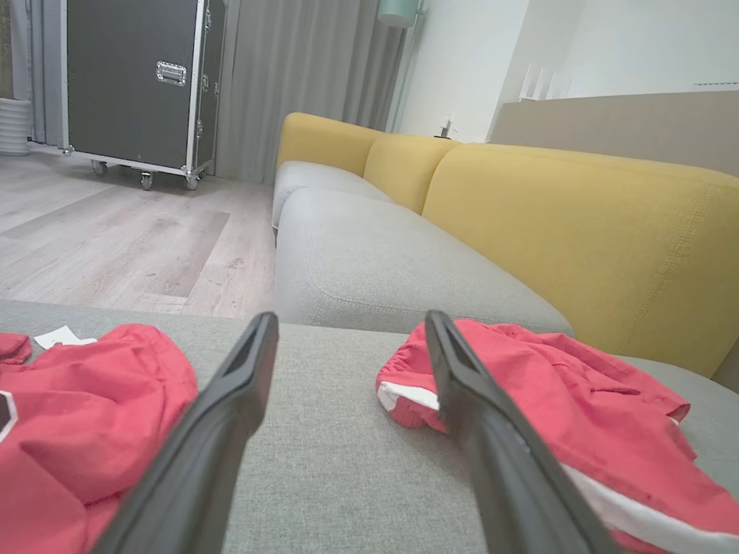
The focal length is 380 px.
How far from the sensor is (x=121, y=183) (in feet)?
7.549

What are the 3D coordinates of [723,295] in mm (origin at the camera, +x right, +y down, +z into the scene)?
(658, 34, 709)

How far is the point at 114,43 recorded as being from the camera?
6.463 feet

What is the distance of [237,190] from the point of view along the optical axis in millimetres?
2894

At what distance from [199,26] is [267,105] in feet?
4.048

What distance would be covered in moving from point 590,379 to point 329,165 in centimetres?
255.8

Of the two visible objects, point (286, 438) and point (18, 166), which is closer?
point (286, 438)

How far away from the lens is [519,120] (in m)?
1.697

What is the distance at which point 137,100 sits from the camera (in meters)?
2.097

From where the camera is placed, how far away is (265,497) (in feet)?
0.643

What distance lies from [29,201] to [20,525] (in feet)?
7.033

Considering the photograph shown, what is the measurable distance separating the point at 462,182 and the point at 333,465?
1329 millimetres

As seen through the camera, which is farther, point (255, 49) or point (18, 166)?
point (255, 49)

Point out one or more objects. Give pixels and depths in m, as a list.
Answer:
- yellow backrest (595,230): 0.823 m
- wheeled black case (140,77): 2.063 m

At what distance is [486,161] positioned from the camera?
4.316ft

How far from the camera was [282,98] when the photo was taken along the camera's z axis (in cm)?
328.7

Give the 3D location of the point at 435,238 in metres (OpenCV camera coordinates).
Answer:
(0.193, -0.114, 1.130)
